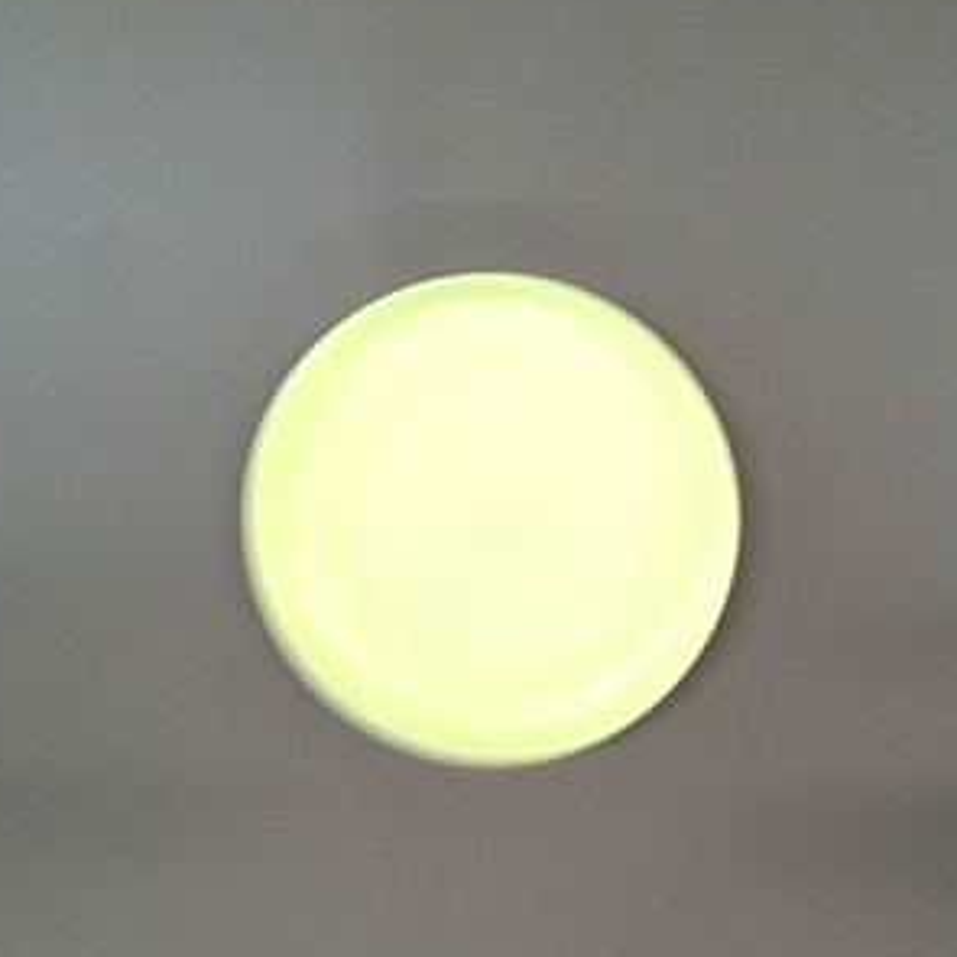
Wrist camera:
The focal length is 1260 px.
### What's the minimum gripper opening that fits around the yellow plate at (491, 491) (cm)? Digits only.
18.7

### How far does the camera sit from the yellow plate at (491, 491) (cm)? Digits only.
48.4

